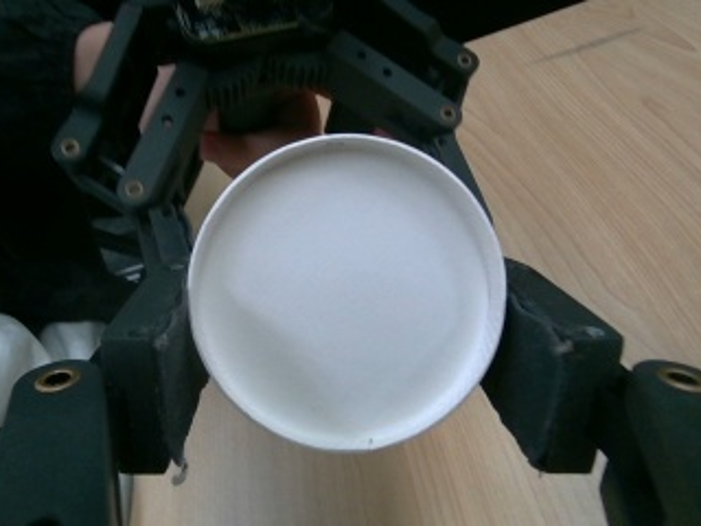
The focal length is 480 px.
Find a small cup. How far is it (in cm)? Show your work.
Position in the image: (347, 279)
Opposite edges: (189, 293), (504, 293)
Apparent size = 504 - 189 = 315 px
True size: about 5.5 cm
Depth = focal length * true size / apparent size = 480 * 5.5 / 315 = 8.4 cm
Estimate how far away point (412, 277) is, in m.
0.08
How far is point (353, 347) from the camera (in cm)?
8.4
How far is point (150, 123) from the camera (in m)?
0.14
